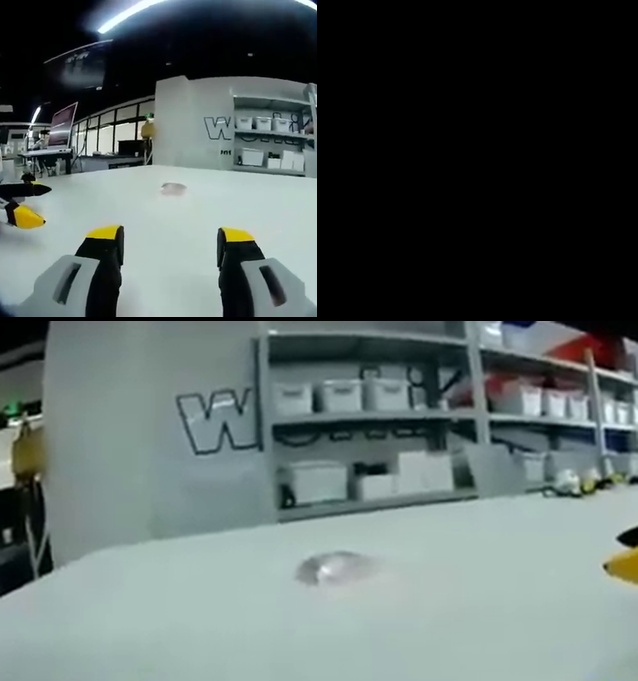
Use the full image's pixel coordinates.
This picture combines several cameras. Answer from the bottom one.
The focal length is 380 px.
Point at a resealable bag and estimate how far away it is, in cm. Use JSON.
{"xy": [337, 568], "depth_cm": 44.7}
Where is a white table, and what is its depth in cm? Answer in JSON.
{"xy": [384, 658], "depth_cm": 23.5}
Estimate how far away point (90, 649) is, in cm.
24.9
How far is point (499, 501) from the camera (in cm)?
125.1
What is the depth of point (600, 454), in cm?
303.0
